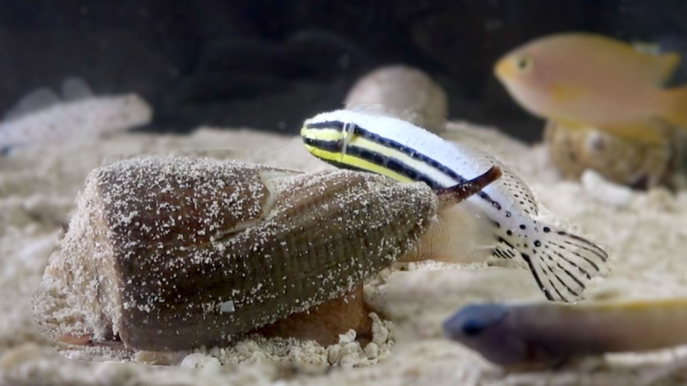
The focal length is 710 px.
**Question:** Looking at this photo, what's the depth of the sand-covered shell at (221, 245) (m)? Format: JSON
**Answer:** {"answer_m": 0.112}

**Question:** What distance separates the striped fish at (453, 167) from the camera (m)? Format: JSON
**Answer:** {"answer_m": 0.125}

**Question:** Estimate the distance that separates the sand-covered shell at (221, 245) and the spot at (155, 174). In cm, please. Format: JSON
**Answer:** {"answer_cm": 1.6}

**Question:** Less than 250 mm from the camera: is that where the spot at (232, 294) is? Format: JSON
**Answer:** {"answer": true}

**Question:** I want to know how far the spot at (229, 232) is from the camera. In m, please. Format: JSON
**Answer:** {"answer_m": 0.113}

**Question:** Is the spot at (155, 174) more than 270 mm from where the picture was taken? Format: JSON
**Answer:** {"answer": false}

